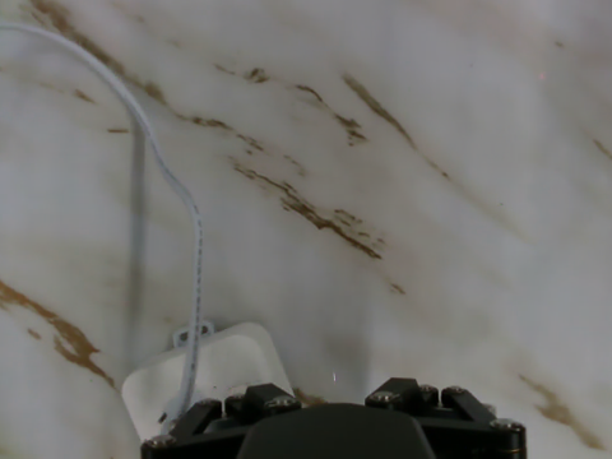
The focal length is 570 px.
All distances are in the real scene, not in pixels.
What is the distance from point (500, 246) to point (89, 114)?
22.0 centimetres

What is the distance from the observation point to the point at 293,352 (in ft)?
0.994

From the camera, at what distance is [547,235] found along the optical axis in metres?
0.280

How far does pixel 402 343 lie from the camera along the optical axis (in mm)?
295

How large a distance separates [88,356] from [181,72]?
0.521ft

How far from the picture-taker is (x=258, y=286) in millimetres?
302

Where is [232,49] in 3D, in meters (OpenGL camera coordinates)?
(-0.036, 0.090, -0.292)

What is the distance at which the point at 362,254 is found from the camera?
29.4 centimetres

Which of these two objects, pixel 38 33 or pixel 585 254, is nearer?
pixel 585 254

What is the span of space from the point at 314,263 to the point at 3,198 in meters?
0.168

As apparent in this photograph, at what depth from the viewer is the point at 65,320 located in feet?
1.042

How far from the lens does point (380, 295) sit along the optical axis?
29.4 cm

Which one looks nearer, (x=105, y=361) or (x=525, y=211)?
(x=525, y=211)

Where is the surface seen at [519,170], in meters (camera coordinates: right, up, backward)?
(0.105, 0.029, -0.279)

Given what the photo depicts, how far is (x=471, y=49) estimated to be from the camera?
0.909 ft

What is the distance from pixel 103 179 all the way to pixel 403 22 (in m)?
0.172

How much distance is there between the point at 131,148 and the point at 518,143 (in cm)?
19.5

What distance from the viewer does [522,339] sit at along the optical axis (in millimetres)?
287

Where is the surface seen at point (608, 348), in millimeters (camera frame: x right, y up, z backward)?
(152, -60, -281)

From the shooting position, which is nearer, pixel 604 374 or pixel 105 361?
pixel 604 374

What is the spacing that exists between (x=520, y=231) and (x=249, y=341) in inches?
5.66
